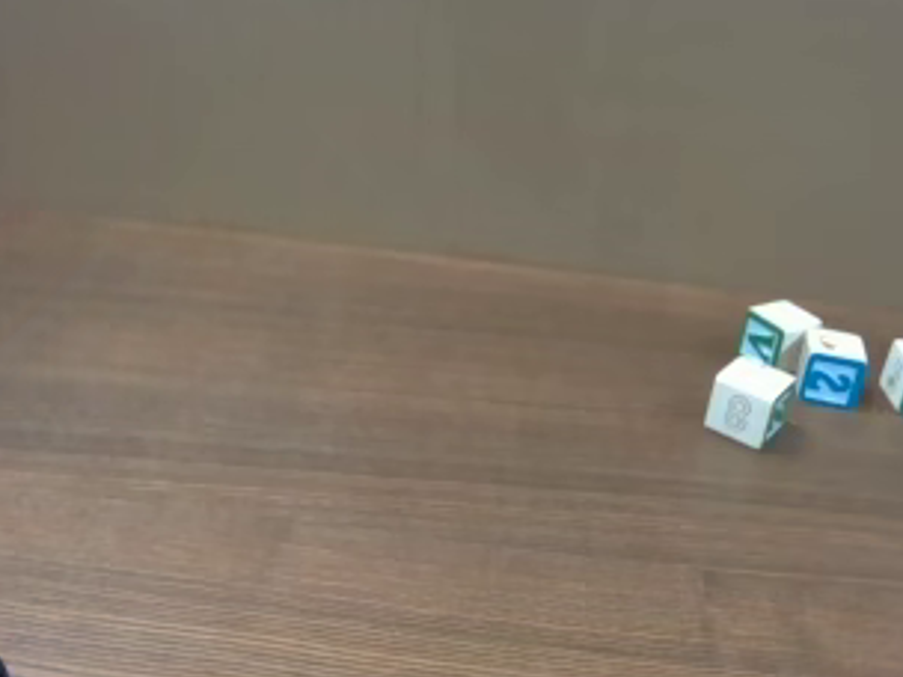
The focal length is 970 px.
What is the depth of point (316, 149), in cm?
60.7
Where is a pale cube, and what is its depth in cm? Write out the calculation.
Pixel: (750, 396)
Opposite edges: (737, 439), (762, 363)
Span in pixels = sqrt((762 - 737)^2 + (439 - 363)^2) = 80 px
True span: about 3.9 cm
Depth = focal length * true span / span in pixels = 970 * 3.9 / 80 = 47.3 cm
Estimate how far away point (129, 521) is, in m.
0.379
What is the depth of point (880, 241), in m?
0.612
